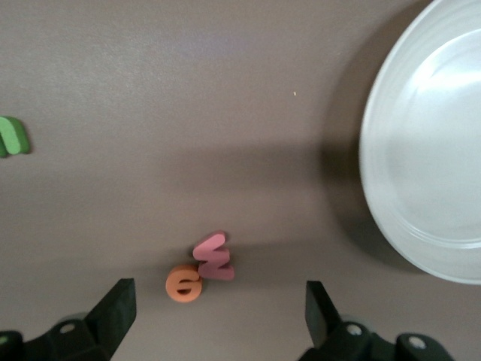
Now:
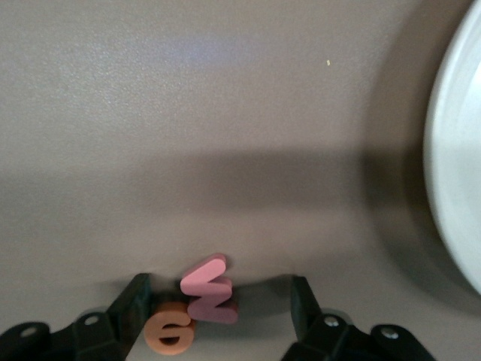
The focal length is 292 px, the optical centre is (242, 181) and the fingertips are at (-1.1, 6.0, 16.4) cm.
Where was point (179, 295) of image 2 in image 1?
[191, 260]
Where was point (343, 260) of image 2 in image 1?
[307, 230]
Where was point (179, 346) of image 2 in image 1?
[191, 295]
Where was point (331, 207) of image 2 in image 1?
[298, 190]
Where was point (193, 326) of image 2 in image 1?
[201, 280]
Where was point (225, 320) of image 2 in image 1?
[225, 277]
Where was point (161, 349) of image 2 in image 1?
[178, 298]
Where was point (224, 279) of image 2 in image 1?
[223, 248]
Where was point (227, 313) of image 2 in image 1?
[226, 272]
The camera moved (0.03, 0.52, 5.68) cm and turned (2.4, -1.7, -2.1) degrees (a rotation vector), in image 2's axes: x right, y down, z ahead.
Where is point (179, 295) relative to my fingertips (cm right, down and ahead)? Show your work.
Match in image 1: (191, 260)
Lens distortion: small
Without the rotation = (191, 260) rotated by (-2.4, 1.7, 2.1) degrees = (196, 271)
Shift in y = 271 - 295 = -24 px
Pixels from centre = 271 - 181 = 90 px
Depth = (focal length * move down - pixels from centre * move ahead) / shift = (292 * 0.52 - 90 * 5.68) / (-24) = (151.84 - 511.2) / (-24) = -359.36 / (-24) = 15.0 cm
Right of the camera = (x - centre x) * depth / focal length = (179 - 242) * 15.0 / 292 = -3.2 cm
Down from the camera = (y - centre y) * depth / focal length = (295 - 181) * 15.0 / 292 = 5.9 cm
From the fingertips = (right, down, depth) - fingertips = (-3.2, 5.9, 15.0) - (-1.1, 6.0, 16.4) = (-2.1, -0.1, -1.4) cm
Is that point where the fingertips would close? maybe
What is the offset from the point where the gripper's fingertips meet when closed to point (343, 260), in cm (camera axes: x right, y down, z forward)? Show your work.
Match in image 1: (307, 230)
Lens distortion: small
Without the rotation = (307, 230) rotated by (-2.4, 1.7, 2.1) degrees = (315, 246)
Shift in x = 315 - 343 = -28 px
Pixels from centre = 315 - 242 = 73 px
Depth = (focal length * move right - pixels from centre * move ahead) / shift = (292 * 0.03 - 73 * 5.68) / (-28) = (8.76 - 414.64) / (-28) = -405.88 / (-28) = 14.5 cm
Right of the camera = (x - centre x) * depth / focal length = (343 - 242) * 14.5 / 292 = 5.0 cm
Down from the camera = (y - centre y) * depth / focal length = (260 - 181) * 14.5 / 292 = 3.9 cm
From the fingertips = (right, down, depth) - fingertips = (5.0, 3.9, 14.5) - (-1.1, 6.0, 16.4) = (6.1, -2.1, -1.9) cm
Is that point where the fingertips would close? no
